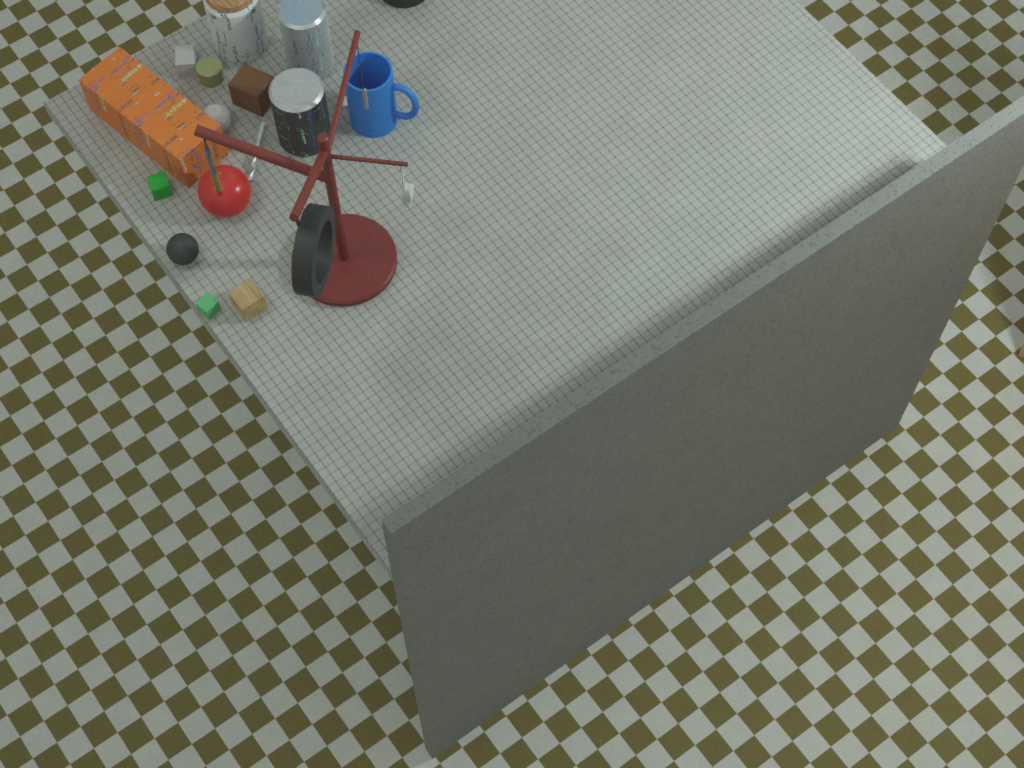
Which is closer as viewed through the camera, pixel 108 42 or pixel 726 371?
pixel 726 371

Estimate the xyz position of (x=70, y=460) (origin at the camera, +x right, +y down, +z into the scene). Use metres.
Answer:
(-0.769, 0.133, 2.832)

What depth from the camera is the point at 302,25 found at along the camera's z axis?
2.19 metres

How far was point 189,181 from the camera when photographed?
2.21m

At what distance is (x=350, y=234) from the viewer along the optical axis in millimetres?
2169

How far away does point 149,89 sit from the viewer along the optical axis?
87.03 inches

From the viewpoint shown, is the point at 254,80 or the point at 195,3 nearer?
the point at 254,80

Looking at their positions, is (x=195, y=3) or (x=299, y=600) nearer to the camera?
(x=299, y=600)

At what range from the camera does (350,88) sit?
217.2cm

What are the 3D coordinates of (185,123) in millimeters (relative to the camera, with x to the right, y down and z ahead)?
(-439, -350, 2185)

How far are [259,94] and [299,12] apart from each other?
0.12 m

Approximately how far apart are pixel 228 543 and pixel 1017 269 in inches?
59.67

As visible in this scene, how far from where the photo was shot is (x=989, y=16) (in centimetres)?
327.5

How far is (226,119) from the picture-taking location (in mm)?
2237

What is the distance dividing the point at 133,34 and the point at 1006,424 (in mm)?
1847

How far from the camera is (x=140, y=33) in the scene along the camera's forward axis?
10.698 ft

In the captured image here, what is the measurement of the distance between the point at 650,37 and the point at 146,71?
0.71 metres

